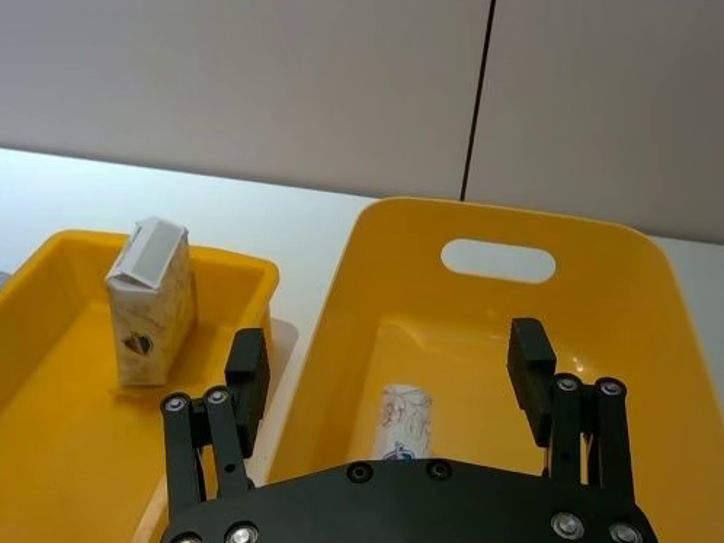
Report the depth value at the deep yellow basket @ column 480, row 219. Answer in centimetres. 40.1 centimetres
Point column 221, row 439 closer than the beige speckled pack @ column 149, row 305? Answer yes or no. Yes
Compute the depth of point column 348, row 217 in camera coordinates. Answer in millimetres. 565 millimetres
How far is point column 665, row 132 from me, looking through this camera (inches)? 19.4 inches
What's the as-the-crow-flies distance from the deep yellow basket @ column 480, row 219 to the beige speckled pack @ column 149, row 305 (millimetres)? 226 millimetres
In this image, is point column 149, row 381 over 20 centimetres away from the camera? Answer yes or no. Yes
